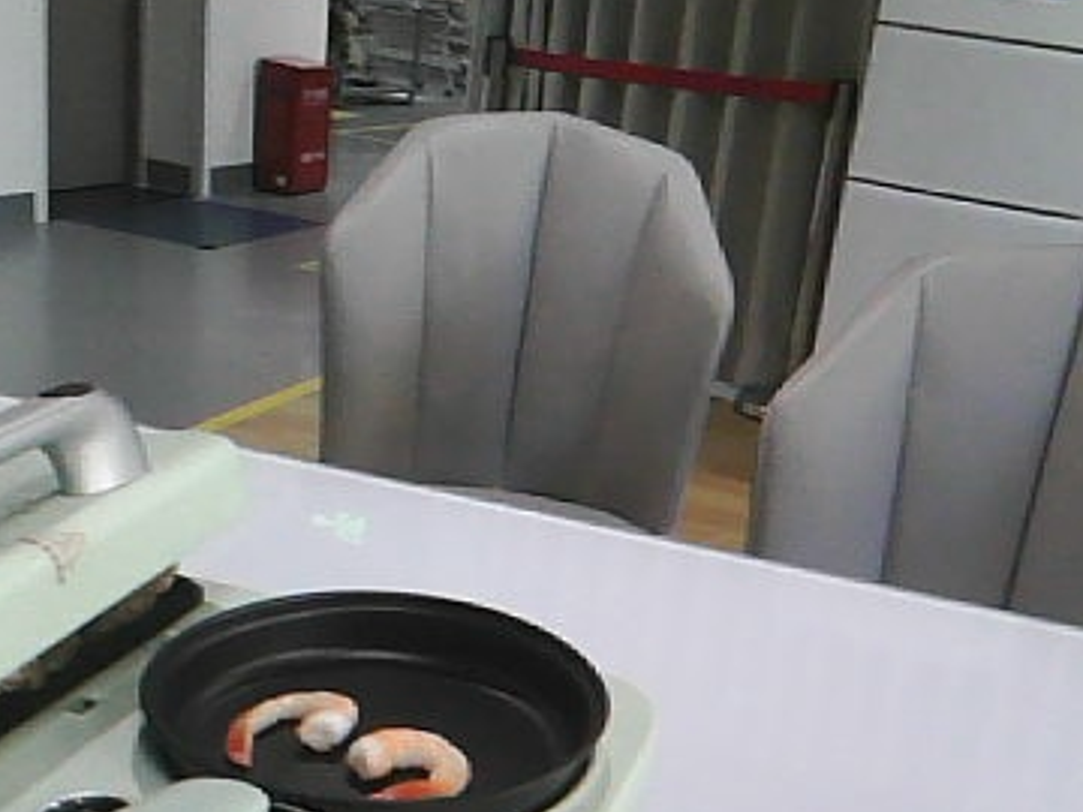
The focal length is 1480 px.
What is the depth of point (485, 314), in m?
1.835
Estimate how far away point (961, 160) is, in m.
3.187
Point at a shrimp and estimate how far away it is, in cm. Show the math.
Position in the image: (383, 753)
Opposite edges: (347, 763), (467, 763)
Apparent size = 467 - 347 = 120 px
True size: about 4.1 cm
Depth = focal length * true size / apparent size = 1480 * 4.1 / 120 = 50.6 cm
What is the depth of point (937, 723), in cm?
74.5
